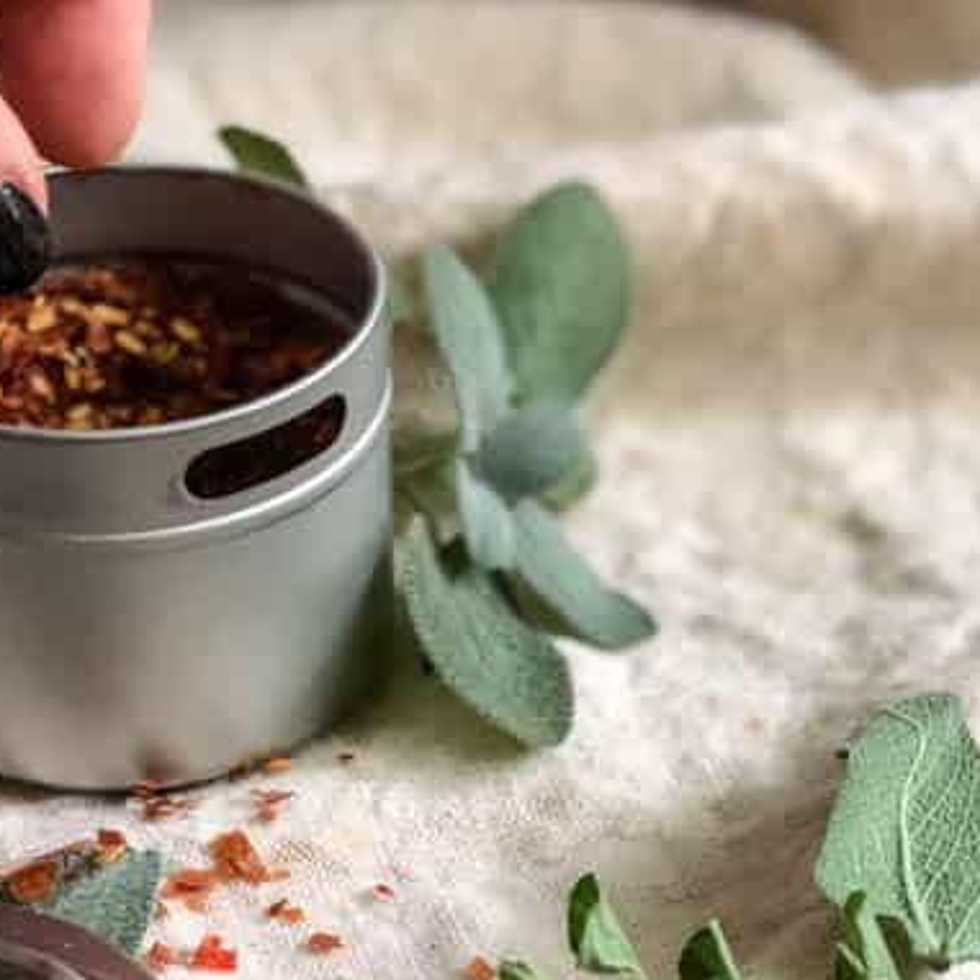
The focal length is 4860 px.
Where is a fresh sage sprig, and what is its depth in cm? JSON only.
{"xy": [508, 453], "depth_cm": 55.6}
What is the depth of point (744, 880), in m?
0.517
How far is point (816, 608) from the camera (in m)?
0.574
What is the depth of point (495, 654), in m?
0.539
